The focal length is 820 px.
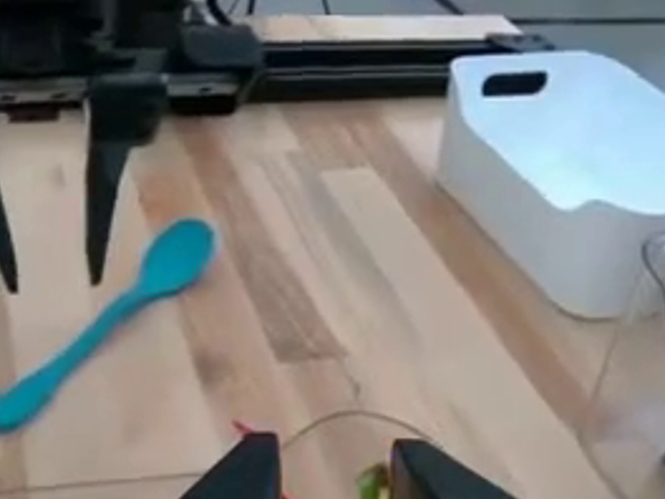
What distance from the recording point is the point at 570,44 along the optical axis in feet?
11.307

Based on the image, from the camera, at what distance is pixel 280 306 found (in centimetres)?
46.3

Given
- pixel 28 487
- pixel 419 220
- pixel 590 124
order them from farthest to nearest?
pixel 590 124
pixel 419 220
pixel 28 487

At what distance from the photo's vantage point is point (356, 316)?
46.8cm

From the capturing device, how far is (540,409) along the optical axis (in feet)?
1.414

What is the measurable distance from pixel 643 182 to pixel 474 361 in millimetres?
220

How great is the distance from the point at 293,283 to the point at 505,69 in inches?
9.55

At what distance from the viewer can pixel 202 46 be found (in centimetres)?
33.2

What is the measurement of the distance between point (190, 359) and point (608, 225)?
236mm

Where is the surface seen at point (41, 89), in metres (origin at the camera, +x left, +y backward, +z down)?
(0.115, -0.323, -0.063)

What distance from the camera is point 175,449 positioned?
1.197 ft

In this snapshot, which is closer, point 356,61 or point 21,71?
point 21,71

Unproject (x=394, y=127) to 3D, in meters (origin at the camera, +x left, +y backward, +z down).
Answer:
(-0.047, -0.670, -0.095)

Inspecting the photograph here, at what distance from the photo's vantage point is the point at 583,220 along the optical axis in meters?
0.469

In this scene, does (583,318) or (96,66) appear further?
(583,318)

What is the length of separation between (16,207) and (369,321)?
0.750 ft

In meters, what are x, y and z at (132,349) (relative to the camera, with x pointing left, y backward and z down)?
(0.104, -0.415, 0.052)

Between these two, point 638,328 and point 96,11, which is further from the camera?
point 638,328

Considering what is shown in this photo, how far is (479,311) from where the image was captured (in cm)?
49.2

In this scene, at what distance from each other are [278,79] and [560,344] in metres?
0.322

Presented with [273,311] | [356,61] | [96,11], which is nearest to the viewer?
[96,11]

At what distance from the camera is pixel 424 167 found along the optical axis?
0.624 m

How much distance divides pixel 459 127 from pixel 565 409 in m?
0.216
